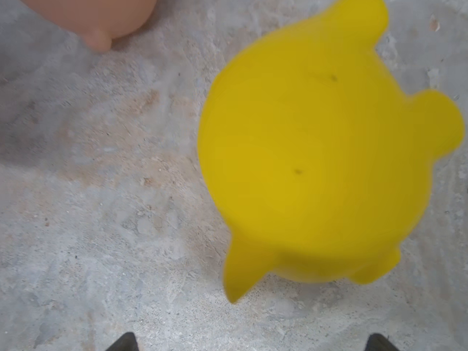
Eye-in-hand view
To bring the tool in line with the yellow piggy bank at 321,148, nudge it right.
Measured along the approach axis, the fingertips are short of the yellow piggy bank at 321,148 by 25 mm.
